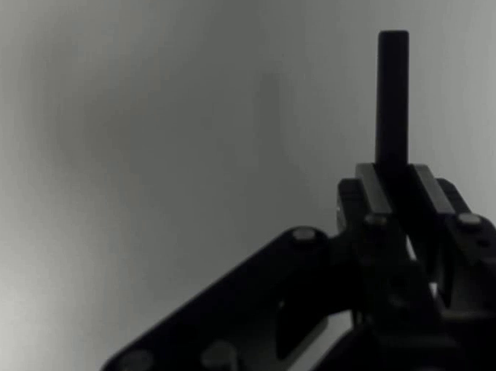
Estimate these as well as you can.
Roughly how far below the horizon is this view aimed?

67 degrees

